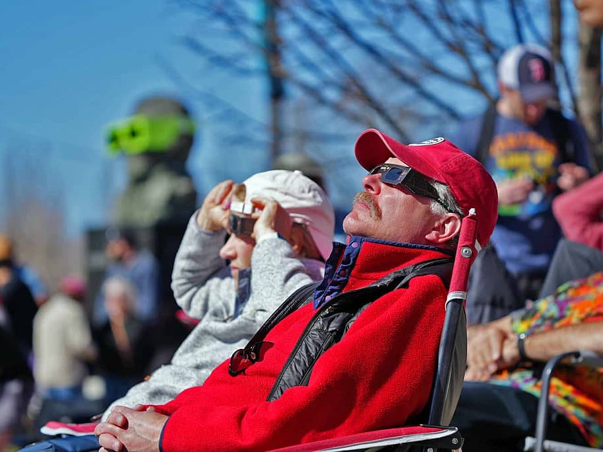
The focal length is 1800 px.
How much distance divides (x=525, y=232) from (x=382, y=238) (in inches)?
188

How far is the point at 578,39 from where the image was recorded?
40.8ft

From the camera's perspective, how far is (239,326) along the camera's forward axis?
6.21 meters

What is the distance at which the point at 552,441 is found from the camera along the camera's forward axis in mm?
6426

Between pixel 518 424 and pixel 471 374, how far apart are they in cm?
102

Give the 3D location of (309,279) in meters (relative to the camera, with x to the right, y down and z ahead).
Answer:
(0.03, 0.18, 6.11)

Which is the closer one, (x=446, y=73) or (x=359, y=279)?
(x=359, y=279)

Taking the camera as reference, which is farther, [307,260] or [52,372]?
[52,372]

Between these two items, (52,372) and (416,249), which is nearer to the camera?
(416,249)

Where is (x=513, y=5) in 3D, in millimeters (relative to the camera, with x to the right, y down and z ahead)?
(1434, -1492, 12211)

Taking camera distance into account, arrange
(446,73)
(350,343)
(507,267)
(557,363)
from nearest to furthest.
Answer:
1. (350,343)
2. (557,363)
3. (507,267)
4. (446,73)

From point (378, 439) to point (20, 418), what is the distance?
10471 millimetres

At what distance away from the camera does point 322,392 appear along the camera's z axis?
4293mm

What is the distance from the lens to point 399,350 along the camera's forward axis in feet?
14.6

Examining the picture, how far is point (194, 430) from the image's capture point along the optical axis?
14.6 ft

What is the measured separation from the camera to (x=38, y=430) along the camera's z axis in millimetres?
8906

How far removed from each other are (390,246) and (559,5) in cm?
764

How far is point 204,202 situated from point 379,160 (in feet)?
5.25

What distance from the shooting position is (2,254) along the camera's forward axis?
61.4ft

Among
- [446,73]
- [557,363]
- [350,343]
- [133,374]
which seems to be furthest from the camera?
[133,374]

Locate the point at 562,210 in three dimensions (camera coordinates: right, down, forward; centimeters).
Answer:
(135, -8, 933)

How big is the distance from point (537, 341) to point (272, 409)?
2.96 metres

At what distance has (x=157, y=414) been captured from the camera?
4816 millimetres
